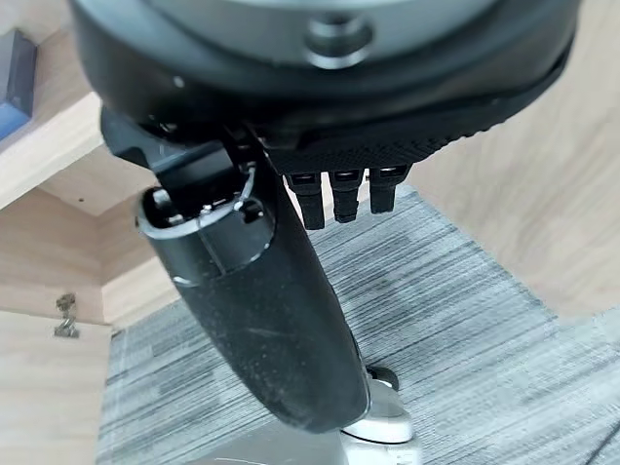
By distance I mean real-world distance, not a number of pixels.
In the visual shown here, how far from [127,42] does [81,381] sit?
804 millimetres

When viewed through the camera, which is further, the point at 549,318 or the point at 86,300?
the point at 86,300

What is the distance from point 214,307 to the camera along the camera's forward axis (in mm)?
61

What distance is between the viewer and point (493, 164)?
1.268 feet

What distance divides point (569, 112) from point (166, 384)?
82.5 cm

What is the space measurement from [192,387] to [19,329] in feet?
1.110

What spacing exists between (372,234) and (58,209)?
72.4cm

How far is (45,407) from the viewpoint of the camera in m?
0.537

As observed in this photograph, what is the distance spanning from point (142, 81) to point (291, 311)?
0.050 m

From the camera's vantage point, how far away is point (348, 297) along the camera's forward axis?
2.073 feet

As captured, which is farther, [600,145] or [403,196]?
[403,196]

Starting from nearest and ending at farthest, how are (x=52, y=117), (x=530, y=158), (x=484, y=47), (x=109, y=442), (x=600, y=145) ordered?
1. (x=484, y=47)
2. (x=600, y=145)
3. (x=530, y=158)
4. (x=52, y=117)
5. (x=109, y=442)

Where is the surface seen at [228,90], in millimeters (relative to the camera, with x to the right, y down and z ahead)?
(-12, -20, 43)

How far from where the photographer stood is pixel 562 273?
403mm

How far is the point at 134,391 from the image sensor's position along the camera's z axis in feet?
2.253

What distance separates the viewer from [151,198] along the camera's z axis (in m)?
0.061

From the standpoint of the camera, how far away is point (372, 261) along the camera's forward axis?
64.7 cm

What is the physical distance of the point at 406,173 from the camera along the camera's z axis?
0.115 metres

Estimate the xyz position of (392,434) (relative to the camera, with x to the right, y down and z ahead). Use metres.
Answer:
(0.067, 0.165, 0.237)

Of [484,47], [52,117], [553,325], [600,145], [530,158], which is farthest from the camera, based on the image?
[553,325]

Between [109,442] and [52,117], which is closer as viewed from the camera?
[52,117]

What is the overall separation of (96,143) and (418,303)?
23.05 inches

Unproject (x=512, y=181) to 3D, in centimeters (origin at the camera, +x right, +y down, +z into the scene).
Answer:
(25.4, -6.3, 37.6)
